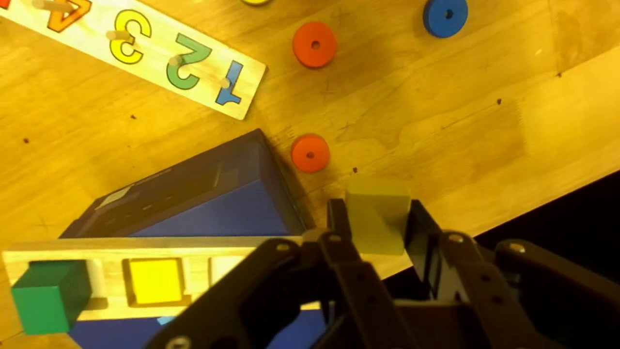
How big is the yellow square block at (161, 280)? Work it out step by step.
Physical span ≈ 3.0 cm
Opposite edges: (131, 282), (181, 279)
Span in pixels = sqrt((181 - 131)^2 + (282 - 279)^2) = 50 px
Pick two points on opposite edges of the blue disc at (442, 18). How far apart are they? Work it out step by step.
Physical span ≈ 3.8 cm
Opposite edges: (423, 18), (466, 18)
Span in pixels = 466 - 423 = 43 px
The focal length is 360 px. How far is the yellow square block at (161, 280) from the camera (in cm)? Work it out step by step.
Depth = focal length * physical span / span in pixels = 360 * 3.0 / 50 = 21.6 cm
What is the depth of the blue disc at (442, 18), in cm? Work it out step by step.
Depth = focal length * physical span / span in pixels = 360 * 3.8 / 43 = 31.8 cm
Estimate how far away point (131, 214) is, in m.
0.26
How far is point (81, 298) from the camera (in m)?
0.22
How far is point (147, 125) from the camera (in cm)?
31.7
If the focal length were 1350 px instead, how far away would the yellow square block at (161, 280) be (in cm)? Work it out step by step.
Depth = focal length * physical span / span in pixels = 1350 * 3.0 / 50 = 81.0 cm
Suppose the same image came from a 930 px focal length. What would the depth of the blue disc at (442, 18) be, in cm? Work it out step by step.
Depth = focal length * physical span / span in pixels = 930 * 3.8 / 43 = 82.2 cm
